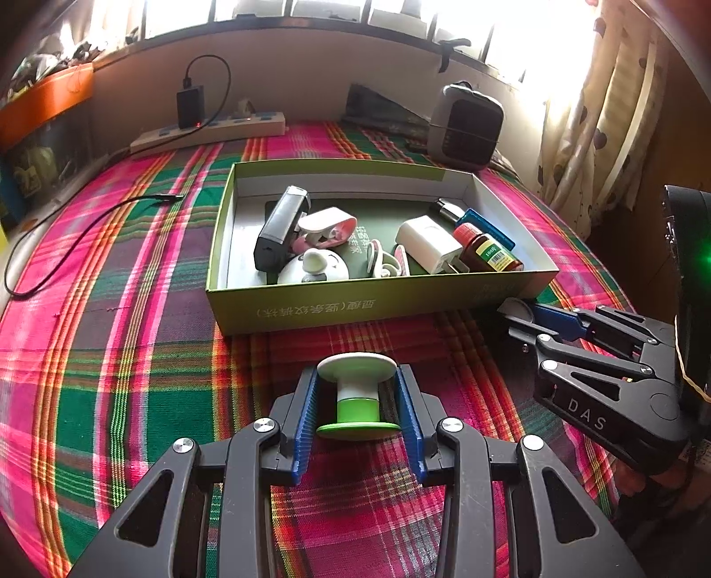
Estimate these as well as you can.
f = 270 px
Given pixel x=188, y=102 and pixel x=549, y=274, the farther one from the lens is pixel x=188, y=102.
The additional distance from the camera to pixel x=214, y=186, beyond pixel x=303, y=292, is eleven centimetres.
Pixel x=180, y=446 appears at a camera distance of six centimetres.
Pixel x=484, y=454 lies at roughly six centimetres from the camera.
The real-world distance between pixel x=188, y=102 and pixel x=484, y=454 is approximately forty-nine centimetres.
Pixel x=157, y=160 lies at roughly twenty-seven centimetres from the camera.
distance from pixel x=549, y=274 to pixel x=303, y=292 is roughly eighteen centimetres
